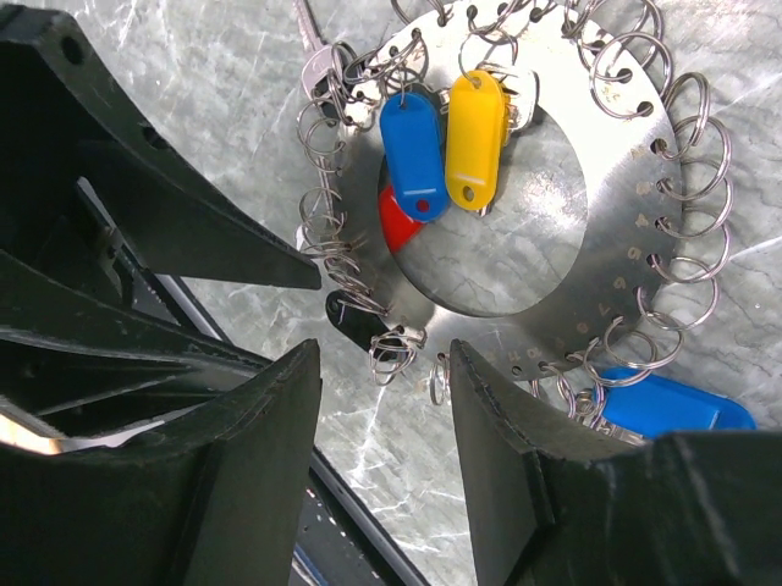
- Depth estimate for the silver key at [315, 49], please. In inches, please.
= 8.3
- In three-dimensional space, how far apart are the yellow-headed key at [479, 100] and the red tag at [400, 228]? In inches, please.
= 2.5
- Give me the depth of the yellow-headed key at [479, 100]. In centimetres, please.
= 16.0
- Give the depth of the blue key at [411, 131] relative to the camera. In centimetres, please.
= 17.9
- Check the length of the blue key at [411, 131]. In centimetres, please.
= 4.8
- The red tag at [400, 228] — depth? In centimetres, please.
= 20.6
